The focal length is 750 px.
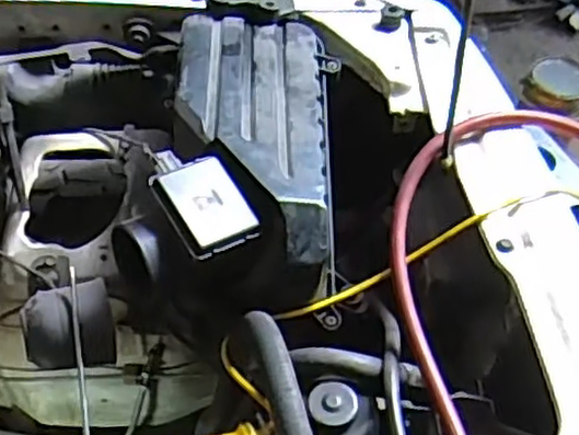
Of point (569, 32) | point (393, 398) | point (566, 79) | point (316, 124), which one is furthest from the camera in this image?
point (569, 32)

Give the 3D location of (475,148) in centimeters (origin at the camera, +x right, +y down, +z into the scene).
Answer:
(16.7, -6.2, 70.0)

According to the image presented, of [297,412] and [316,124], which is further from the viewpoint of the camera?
[316,124]

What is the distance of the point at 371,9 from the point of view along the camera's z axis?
32.96 inches

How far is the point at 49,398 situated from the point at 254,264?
0.39 meters

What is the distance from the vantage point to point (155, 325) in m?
0.71

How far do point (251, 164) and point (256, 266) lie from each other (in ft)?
0.27

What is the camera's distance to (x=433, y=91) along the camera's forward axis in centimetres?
76.9

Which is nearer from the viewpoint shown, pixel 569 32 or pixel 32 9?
pixel 32 9

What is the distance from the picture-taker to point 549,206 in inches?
25.83

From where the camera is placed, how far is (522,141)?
734 mm

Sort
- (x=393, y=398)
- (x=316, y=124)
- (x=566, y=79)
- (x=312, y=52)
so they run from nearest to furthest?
(x=393, y=398)
(x=316, y=124)
(x=312, y=52)
(x=566, y=79)

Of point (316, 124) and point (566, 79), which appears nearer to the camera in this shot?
point (316, 124)

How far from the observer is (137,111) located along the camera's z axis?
2.569 feet

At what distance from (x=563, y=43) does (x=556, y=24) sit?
3.77 inches

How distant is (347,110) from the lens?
80.1 centimetres

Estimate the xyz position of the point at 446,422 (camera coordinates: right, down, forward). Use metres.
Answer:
(0.117, 0.155, 0.577)

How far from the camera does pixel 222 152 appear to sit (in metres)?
0.61

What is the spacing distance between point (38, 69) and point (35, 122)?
6.4cm

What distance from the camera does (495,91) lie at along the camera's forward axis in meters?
0.78

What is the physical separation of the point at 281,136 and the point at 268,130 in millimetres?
13

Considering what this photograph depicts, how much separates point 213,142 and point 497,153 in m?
0.26

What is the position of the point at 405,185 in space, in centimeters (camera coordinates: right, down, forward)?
(10.1, -2.8, 67.5)
